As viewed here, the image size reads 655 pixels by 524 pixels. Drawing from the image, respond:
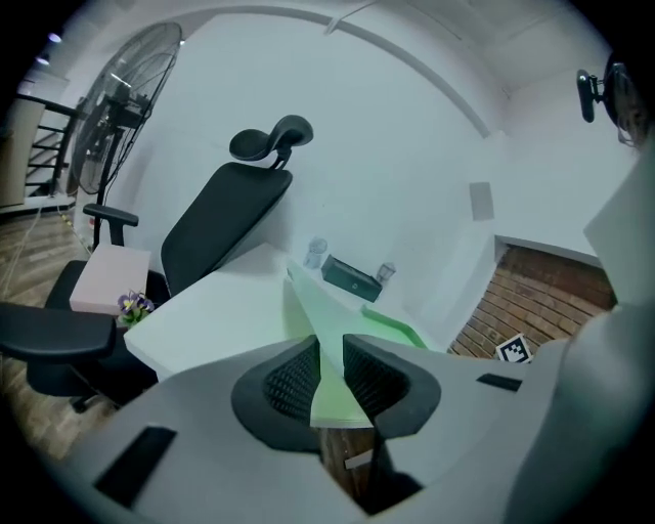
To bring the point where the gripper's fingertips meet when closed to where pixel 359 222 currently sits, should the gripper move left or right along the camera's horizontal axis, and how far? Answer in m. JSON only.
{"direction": "right", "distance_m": 0.134}

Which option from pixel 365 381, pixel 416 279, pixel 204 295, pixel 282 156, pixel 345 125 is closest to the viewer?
pixel 365 381

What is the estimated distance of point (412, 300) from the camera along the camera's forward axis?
814 millimetres

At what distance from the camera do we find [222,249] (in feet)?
0.826

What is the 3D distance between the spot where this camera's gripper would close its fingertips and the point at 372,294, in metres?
0.536

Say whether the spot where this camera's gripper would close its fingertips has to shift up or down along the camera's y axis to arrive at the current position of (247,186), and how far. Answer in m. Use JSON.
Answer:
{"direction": "up", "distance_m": 0.230}

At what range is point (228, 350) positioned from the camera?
146 mm

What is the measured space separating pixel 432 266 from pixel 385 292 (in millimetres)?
320

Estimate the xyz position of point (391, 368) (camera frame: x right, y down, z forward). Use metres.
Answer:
(0.031, 0.053, 0.062)

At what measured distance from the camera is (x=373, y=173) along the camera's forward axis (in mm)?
623

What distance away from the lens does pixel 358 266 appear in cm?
71.8

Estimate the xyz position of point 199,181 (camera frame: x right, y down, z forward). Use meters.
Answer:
(-0.564, -0.345, 0.518)

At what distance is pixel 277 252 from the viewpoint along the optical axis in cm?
60.2

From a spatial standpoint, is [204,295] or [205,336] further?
[204,295]

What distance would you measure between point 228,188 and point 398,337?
0.656 meters

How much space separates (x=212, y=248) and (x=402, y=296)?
86.5 centimetres

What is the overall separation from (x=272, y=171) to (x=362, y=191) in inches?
17.27

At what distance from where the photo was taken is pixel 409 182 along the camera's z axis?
65.3cm

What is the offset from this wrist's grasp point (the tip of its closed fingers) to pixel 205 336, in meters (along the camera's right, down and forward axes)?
(-0.152, 0.036, 0.033)

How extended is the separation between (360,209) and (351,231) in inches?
4.27

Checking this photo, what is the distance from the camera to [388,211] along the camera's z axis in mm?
674

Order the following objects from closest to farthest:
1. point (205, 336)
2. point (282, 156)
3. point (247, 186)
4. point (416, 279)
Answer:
1. point (205, 336)
2. point (247, 186)
3. point (282, 156)
4. point (416, 279)

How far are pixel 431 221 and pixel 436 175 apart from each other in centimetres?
25.3

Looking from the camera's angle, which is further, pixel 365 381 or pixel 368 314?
pixel 368 314

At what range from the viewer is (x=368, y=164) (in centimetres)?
61.1

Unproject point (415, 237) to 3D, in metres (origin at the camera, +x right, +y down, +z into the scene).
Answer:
(0.445, -0.114, 0.725)

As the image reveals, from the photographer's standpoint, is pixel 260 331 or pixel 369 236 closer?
pixel 260 331
